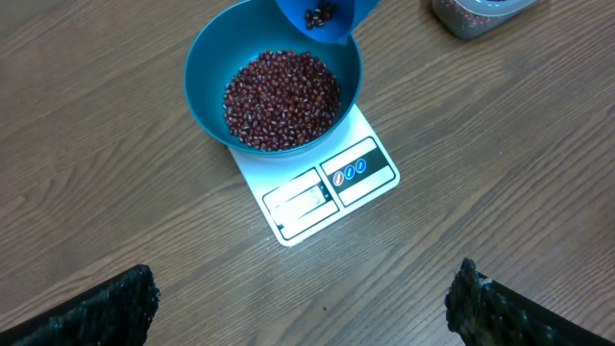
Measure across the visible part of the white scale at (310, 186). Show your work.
Actual size ≈ 15.1 cm
Edges: (257, 200), (376, 135)
Size in pixels = √((376 − 257)² + (200 − 135)²) = 136 px
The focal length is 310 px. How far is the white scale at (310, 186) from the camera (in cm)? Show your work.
Depth = focal length × actual size ÷ size in pixels = 310 × 15.1 ÷ 136 = 34.4 cm
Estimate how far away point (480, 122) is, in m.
0.371
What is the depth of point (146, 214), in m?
0.363
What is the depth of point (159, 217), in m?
0.361
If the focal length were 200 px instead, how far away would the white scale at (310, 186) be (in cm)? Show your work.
Depth = focal length × actual size ÷ size in pixels = 200 × 15.1 ÷ 136 = 22.2 cm
